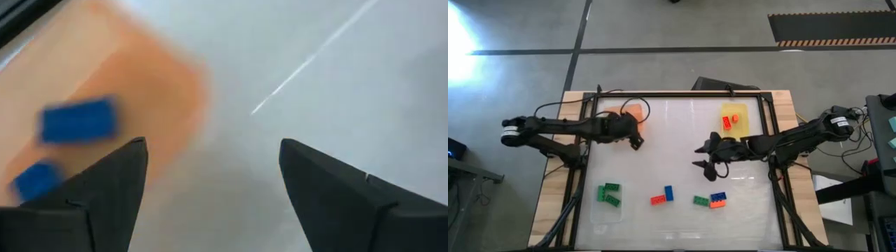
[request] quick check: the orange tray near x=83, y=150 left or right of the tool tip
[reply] left
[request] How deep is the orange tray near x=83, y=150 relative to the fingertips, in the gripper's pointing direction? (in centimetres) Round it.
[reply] 12cm
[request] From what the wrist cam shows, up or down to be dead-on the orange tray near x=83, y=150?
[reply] down
